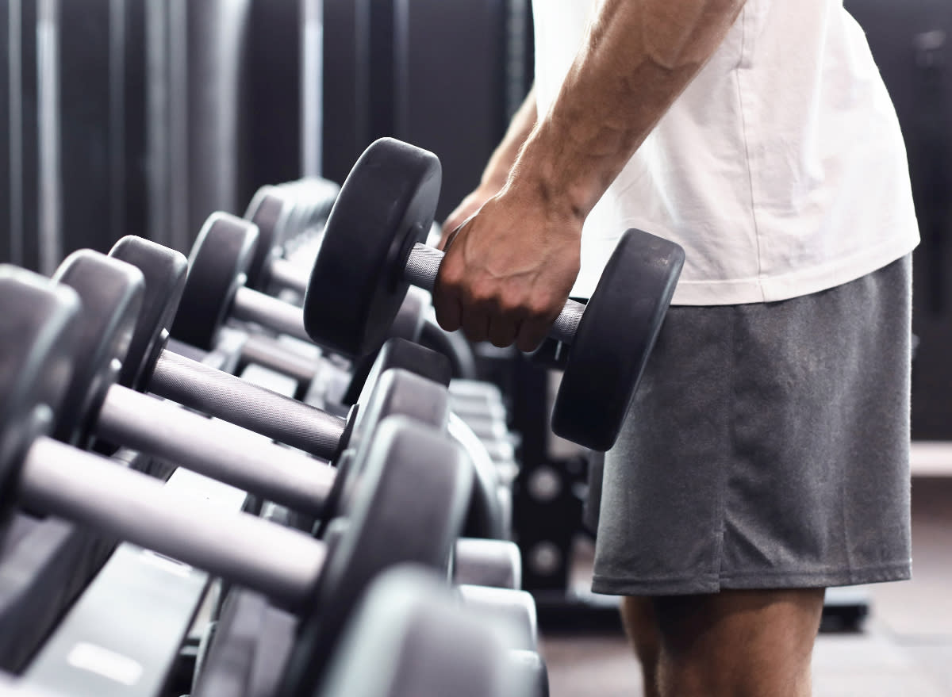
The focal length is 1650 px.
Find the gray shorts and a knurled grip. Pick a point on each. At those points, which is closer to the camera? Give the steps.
Gray shorts: pixel (766, 449), depth ~ 138.8 cm
Knurled grip: pixel (247, 406), depth ~ 119.7 cm
Depths: 119.7 < 138.8
Closer: knurled grip
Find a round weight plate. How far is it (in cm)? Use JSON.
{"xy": [615, 339], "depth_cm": 127.0}
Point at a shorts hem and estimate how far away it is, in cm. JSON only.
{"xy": [749, 582], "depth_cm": 137.5}
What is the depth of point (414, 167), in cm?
134.9
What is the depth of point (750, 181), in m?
1.40
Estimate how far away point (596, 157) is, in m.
1.33
